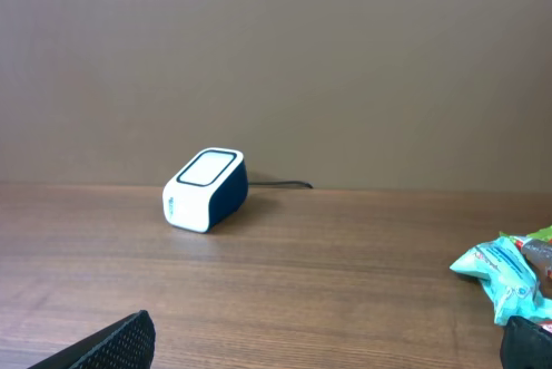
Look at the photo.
The pale teal packet is positioned to the gripper's right.
The gripper's remaining advance to be level with the pale teal packet is 23.1cm.
